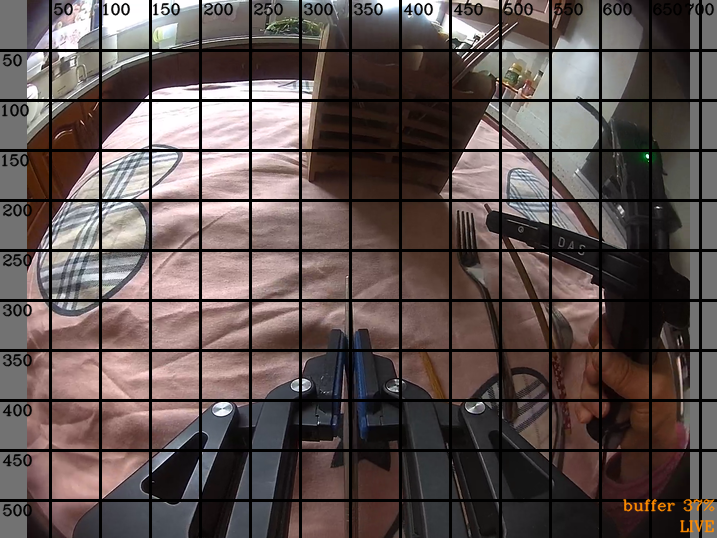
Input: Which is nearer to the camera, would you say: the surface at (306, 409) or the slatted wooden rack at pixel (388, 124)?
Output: surface at (306, 409)
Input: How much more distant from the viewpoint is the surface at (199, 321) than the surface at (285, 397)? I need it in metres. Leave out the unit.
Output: 0.052
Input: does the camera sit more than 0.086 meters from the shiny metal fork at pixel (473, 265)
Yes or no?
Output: Yes.
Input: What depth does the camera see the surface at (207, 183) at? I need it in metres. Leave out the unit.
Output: 0.184
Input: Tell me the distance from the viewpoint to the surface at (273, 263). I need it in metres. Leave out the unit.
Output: 0.155
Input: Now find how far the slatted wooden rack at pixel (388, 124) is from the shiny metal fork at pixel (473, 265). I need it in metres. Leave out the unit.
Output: 0.135
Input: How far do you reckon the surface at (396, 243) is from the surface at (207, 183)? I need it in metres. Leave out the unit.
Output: 0.163
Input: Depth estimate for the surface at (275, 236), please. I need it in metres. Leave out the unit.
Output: 0.167
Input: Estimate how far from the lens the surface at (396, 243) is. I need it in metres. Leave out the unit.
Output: 0.189
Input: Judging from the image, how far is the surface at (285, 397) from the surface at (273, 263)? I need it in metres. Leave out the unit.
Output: 0.099
